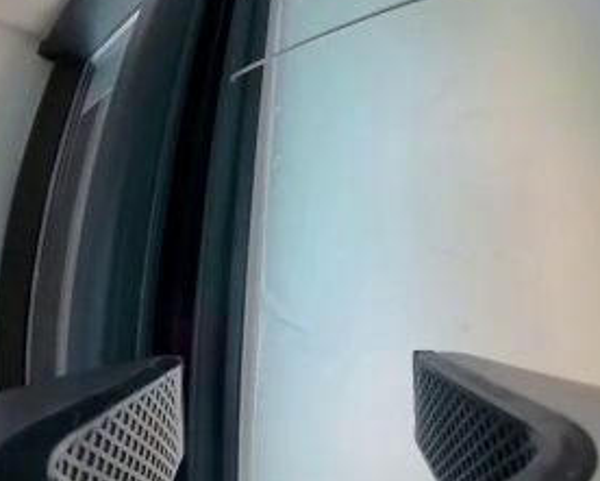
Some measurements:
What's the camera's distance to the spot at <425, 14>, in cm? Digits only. 18.0
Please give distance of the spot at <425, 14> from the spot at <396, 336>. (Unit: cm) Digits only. 20.2
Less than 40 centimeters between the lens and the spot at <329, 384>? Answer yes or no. Yes.
